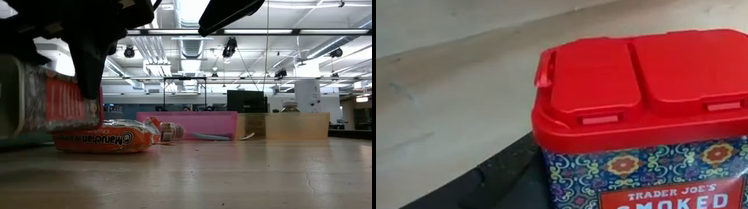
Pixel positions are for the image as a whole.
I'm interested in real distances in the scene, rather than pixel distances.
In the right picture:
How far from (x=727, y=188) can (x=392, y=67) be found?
0.124m

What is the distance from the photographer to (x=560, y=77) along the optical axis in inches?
3.61

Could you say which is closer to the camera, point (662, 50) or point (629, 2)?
point (662, 50)

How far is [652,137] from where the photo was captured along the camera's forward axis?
0.256ft

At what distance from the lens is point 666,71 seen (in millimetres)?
87

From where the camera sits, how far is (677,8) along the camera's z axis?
0.137 m

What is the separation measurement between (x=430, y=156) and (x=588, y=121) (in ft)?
0.354

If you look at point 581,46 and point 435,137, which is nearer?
point 581,46

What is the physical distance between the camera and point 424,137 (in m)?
0.164

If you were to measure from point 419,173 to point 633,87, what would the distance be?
0.121 metres

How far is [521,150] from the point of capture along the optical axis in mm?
88

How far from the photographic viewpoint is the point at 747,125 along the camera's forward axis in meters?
0.075

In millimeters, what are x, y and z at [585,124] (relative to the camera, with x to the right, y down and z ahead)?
(5, 4, 80)

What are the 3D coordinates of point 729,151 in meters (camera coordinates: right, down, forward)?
(0.038, 0.011, 0.080)

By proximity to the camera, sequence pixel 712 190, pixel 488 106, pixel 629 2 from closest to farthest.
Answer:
pixel 712 190, pixel 629 2, pixel 488 106

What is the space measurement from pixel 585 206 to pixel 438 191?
0.111 feet

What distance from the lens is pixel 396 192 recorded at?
0.178 m
